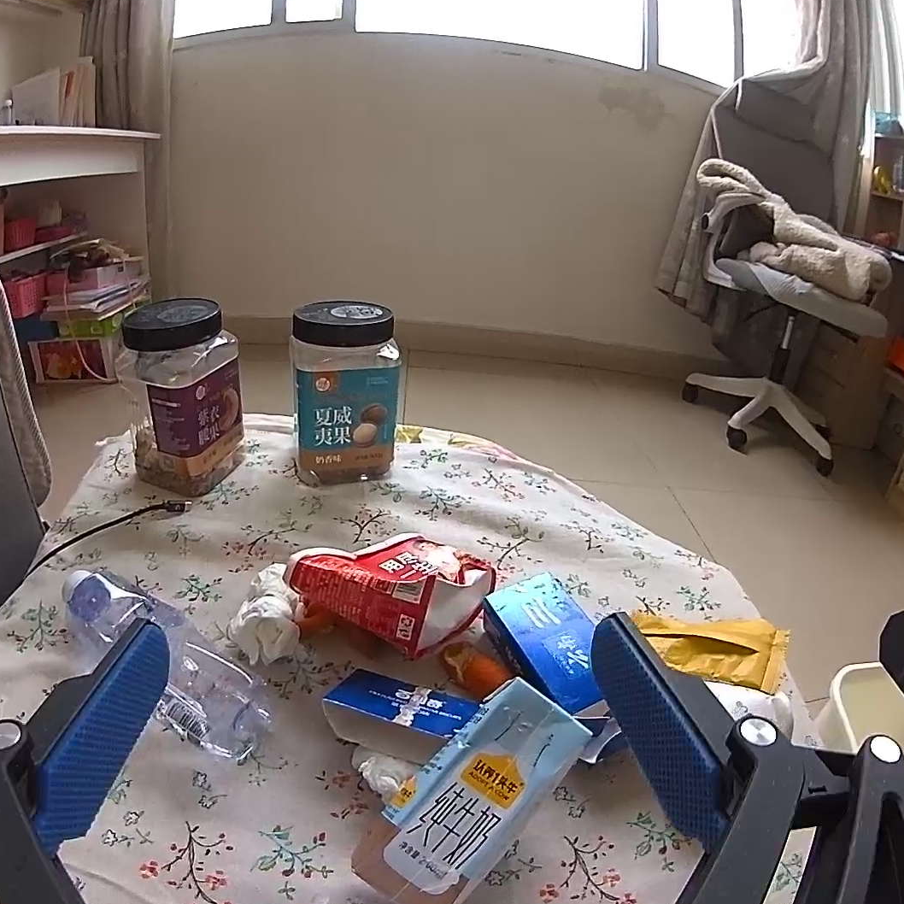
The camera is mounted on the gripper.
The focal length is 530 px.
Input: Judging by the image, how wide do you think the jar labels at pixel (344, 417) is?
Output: 9.0 centimetres
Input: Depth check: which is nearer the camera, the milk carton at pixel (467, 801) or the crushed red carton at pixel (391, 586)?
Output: The milk carton
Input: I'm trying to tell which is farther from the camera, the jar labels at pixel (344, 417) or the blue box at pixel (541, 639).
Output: The jar labels
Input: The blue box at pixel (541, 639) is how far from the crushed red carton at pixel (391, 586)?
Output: 9.8 centimetres
